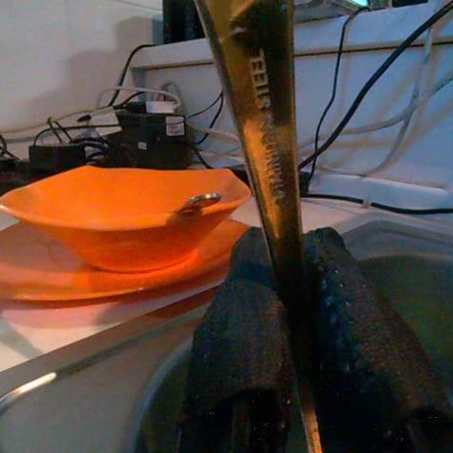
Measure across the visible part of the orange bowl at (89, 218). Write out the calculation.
Real span ≈ 13.3 cm
Endpoints: (14, 217), (220, 221)
Span in the image = sqrt((220 - 14)^2 + (221 - 217)^2) = 206 px
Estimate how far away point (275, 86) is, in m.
0.061
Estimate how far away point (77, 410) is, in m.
0.142
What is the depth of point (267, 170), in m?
0.067
